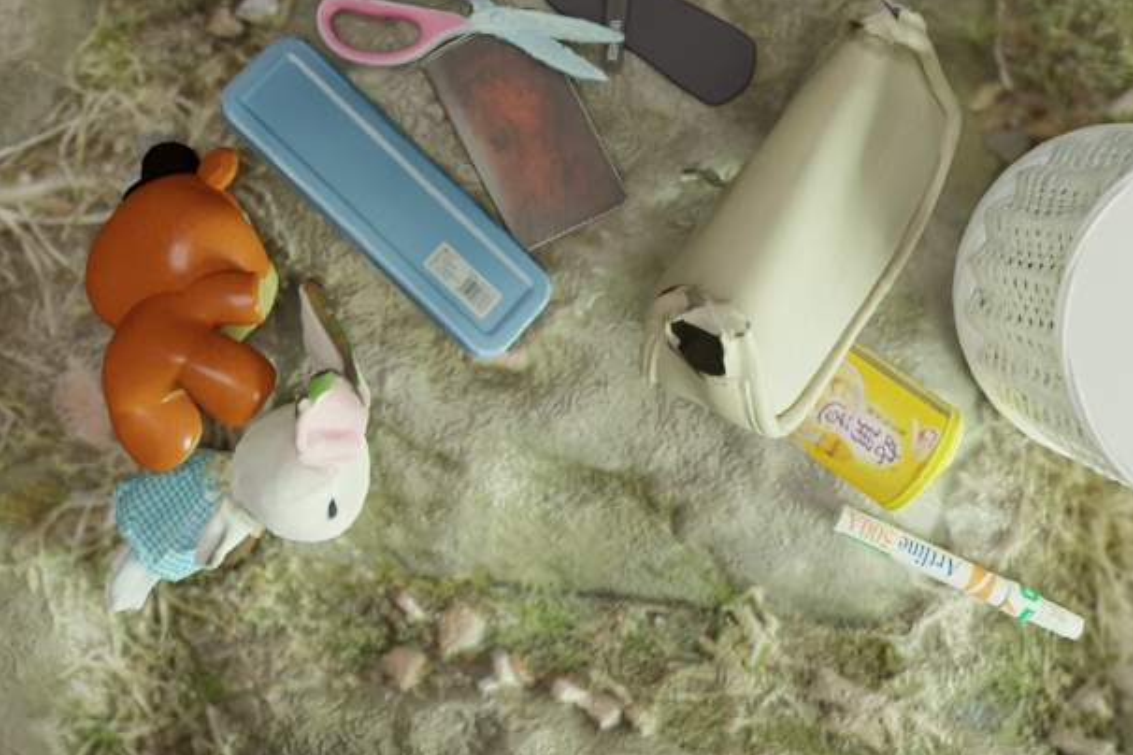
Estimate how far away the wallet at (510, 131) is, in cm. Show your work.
Edge pixels: (472, 34), (575, 230)
Actual size across the view ≈ 12.2 cm
Apparent size = √((575 - 472)² + (230 - 34)²) = 221 px
Focal length ≈ 1720 px
Distance = focal length · actual size / apparent size = 1720 · 12.2 / 221 = 95.0 cm
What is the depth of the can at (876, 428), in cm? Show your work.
Edge pixels: (823, 392), (942, 472)
Actual size across the view ≈ 7.7 cm
Apparent size = √((942 - 823)² + (472 - 392)²) = 143 px
Distance = focal length · actual size / apparent size = 1720 · 7.7 / 143 = 92.6 cm
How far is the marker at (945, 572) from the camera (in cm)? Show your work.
Edge pixels: (839, 517), (1083, 632)
Actual size across the view ≈ 14.9 cm
Apparent size = √((1083 - 839)² + (632 - 517)²) = 270 px
Distance = focal length · actual size / apparent size = 1720 · 14.9 / 270 = 94.9 cm
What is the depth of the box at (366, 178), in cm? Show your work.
Edge pixels: (249, 64), (526, 330)
Actual size across the view ≈ 21.1 cm
Apparent size = √((526 - 249)² + (330 - 64)²) = 384 px
Distance = focal length · actual size / apparent size = 1720 · 21.1 / 384 = 94.5 cm
